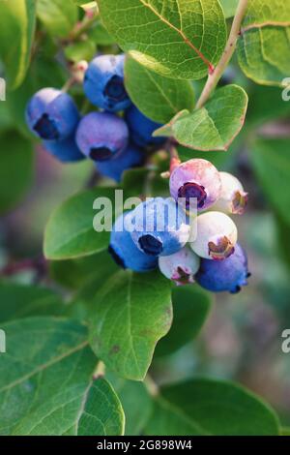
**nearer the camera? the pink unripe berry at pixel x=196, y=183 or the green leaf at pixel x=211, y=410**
pink unripe berry

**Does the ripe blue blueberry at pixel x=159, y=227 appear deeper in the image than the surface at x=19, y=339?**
no

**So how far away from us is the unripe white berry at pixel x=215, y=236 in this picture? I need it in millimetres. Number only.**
228

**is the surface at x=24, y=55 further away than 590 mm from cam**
no

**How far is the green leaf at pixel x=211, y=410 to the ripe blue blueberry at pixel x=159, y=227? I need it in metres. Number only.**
0.098

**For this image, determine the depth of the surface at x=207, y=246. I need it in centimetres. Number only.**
23.0

